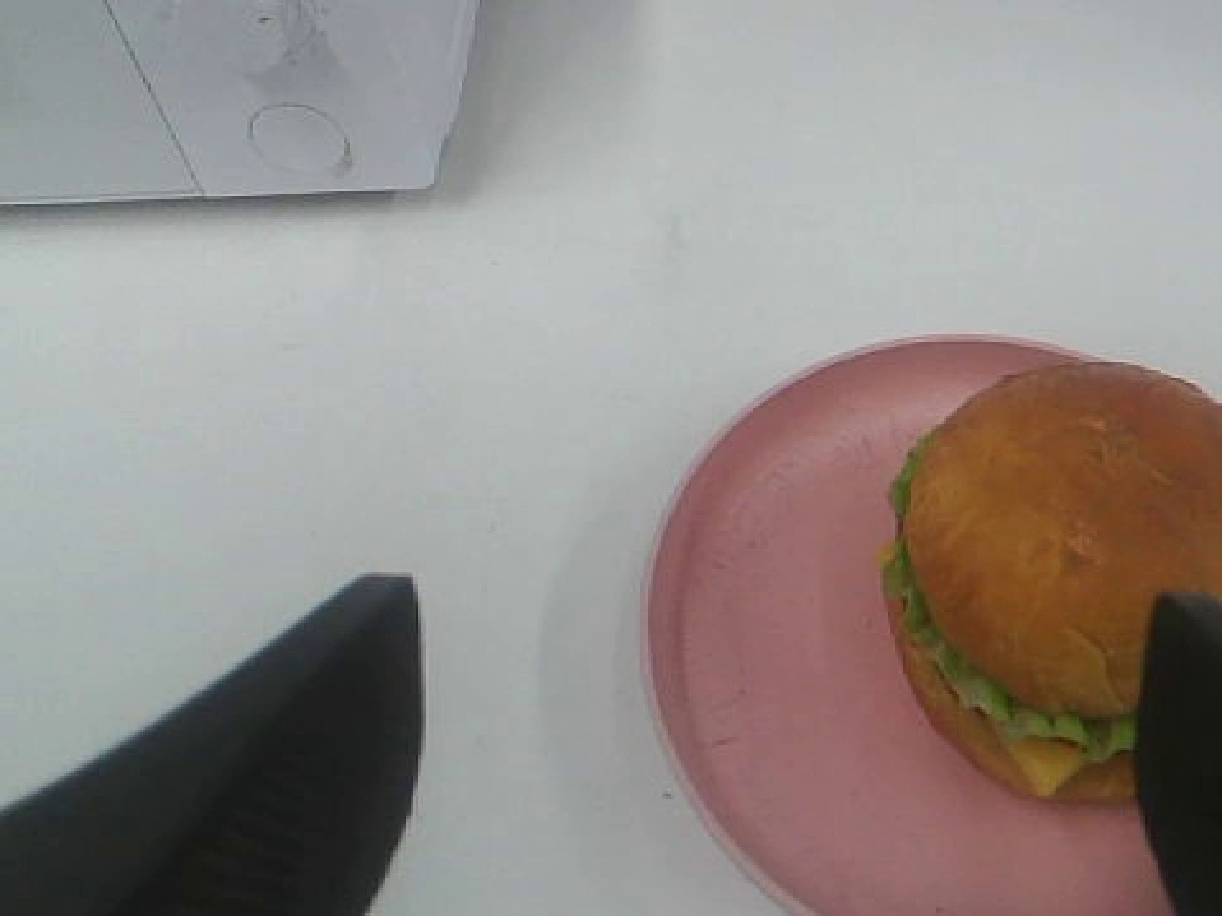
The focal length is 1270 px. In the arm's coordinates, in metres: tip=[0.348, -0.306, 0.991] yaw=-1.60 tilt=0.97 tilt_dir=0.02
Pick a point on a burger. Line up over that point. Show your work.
Burger: pixel (1075, 544)
Going straight down, the gripper lands: below the picture
Offset right in the picture: about 0.061 m
Offset up in the picture: about 0.094 m
Picture right, in the arm's axes = (cos(yaw), sin(yaw)) = (cos(-1.60), sin(-1.60)) = (-0.029, -1.000)
Picture up, in the arm's axes = (-sin(yaw), cos(yaw)) = (1.000, -0.029)
Move = offset right * picture right + offset up * picture up = 0.061 * (-0.029, -1.000) + 0.094 * (1.000, -0.029) = (0.092, -0.064) m
Goal = tip + move = (0.348, -0.306) + (0.092, -0.064) = (0.440, -0.370) m
Length of the move = sqrt(0.092^2 + (-0.064)^2) = 0.112 m
Lined up before the move (within 0.02 m)? 0.112 >= 0.02, so no
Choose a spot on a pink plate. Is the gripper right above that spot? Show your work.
Pink plate: pixel (771, 669)
Going straight down, the gripper lands: below the picture
Offset right in the picture: about -0.020 m
Offset up in the picture: about 0.098 m
Picture right, in the arm's axes = (cos(yaw), sin(yaw)) = (cos(-1.60), sin(-1.60)) = (-0.029, -1.000)
Picture up, in the arm's axes = (-sin(yaw), cos(yaw)) = (1.000, -0.029)
Move = offset right * picture right + offset up * picture up = -0.020 * (-0.029, -1.000) + 0.098 * (1.000, -0.029) = (0.099, 0.017) m
Goal = tip + move = (0.348, -0.306) + (0.099, 0.017) = (0.447, -0.289) m
Length of the move = sqrt(0.099^2 + 0.017^2) = 0.100 m
Lined up (within 0.02 m)? 0.100 >= 0.02, so no
